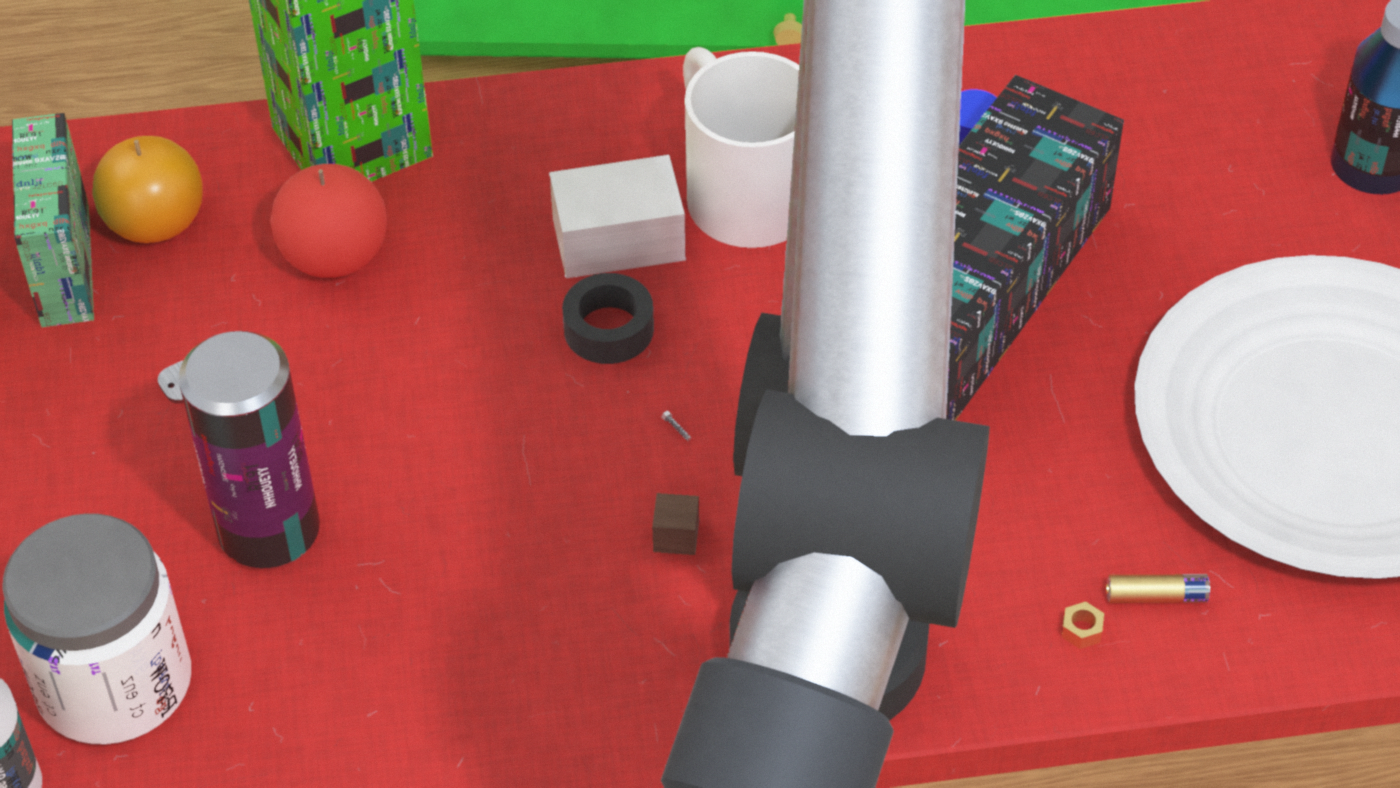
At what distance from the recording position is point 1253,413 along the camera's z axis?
144.8 cm

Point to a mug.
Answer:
(734, 172)

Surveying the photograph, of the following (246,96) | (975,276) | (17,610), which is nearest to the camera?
(17,610)

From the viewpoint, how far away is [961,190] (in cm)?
145.9

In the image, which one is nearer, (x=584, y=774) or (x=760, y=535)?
(x=760, y=535)

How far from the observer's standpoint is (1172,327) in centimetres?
146.7

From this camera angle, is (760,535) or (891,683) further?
(891,683)

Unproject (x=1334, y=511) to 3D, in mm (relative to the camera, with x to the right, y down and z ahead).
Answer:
(329, 61, 1407)

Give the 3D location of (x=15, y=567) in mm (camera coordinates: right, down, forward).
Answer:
(-323, 82, 1280)

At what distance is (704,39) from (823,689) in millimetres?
1535

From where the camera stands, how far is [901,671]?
4.302 feet

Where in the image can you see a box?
[52,220]

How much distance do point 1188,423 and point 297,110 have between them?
52.1cm

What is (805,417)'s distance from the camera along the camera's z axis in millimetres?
963

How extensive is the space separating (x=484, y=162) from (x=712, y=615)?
345 mm

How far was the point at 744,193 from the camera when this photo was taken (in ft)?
4.919

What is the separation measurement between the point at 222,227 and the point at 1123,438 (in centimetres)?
52.1

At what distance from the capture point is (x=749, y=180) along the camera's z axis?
1.491m

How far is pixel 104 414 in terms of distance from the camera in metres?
1.461
